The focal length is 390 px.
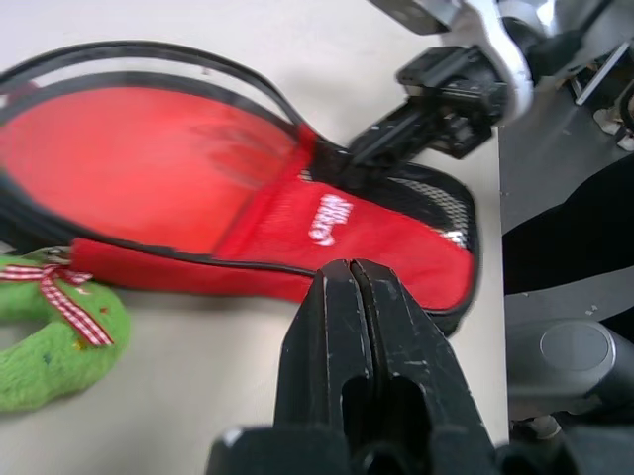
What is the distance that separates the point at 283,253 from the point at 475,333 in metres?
0.116

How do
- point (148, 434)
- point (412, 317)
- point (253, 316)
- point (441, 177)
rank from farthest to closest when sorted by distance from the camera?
point (441, 177), point (253, 316), point (148, 434), point (412, 317)

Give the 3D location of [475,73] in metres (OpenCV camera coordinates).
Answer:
(0.083, -0.088, 0.204)

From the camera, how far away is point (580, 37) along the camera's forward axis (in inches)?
8.21

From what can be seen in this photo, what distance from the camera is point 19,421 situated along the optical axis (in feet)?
0.463

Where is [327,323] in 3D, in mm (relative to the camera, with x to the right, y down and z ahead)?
(2, 14, 67)

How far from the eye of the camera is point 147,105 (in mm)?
233

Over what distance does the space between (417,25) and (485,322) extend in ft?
0.582

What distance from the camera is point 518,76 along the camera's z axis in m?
0.201

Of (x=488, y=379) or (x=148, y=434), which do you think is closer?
(x=148, y=434)

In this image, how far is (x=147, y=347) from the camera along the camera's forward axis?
0.169m

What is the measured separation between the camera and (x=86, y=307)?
0.152 meters

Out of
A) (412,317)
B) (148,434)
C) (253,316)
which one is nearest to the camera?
(412,317)

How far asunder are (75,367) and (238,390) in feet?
0.209

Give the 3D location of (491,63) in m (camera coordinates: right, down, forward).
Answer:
(0.091, -0.093, 0.203)

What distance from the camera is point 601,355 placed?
352mm

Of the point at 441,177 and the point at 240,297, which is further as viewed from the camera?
the point at 441,177

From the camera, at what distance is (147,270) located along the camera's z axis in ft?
0.527

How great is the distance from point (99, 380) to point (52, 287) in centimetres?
4.2

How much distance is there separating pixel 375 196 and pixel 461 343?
0.330 feet

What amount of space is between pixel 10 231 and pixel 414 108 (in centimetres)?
20.5

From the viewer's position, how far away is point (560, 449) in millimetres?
52
